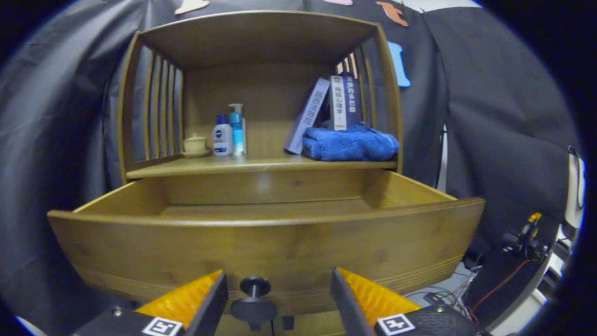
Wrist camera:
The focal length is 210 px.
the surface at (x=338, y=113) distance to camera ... 557 millimeters
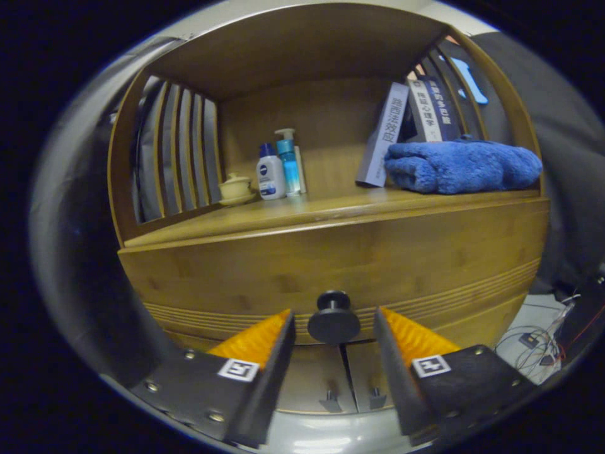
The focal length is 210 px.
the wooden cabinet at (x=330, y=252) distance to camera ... 153 millimeters
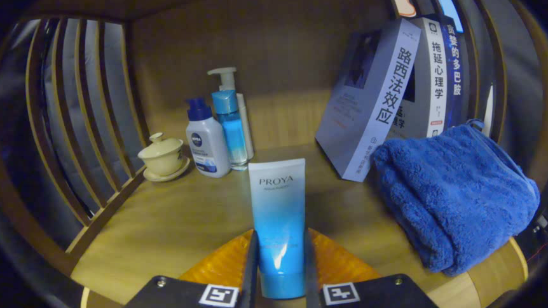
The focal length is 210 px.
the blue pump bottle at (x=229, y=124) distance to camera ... 306 millimeters
